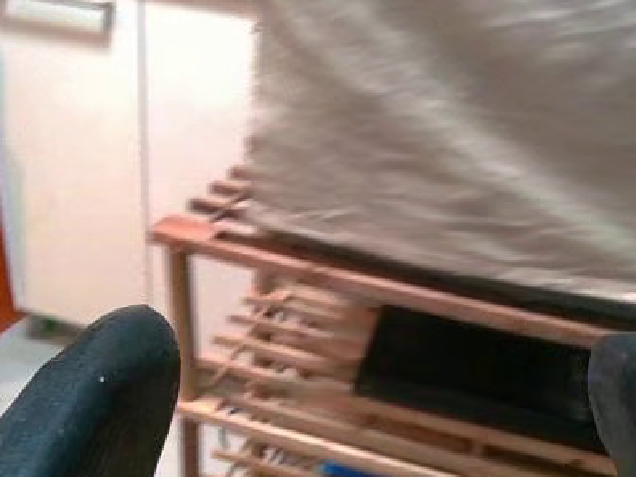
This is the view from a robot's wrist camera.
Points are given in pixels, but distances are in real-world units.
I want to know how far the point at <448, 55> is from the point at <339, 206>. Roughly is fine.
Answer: 13 cm
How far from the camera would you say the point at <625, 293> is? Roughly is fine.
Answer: 43 cm
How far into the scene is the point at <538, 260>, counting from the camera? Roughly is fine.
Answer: 43 cm
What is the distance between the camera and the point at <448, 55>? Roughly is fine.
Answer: 40 cm
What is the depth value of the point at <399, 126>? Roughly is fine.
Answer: 43 cm
